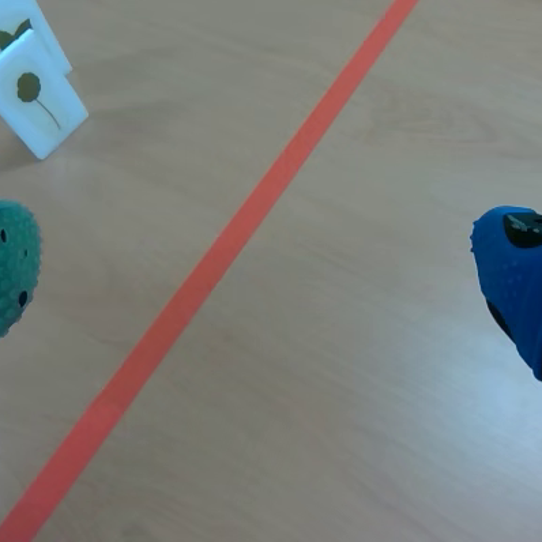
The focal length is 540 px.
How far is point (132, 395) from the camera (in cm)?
31.3
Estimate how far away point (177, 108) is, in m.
0.452
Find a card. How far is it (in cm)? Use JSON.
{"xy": [23, 85], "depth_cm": 38.9}
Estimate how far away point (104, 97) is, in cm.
46.8
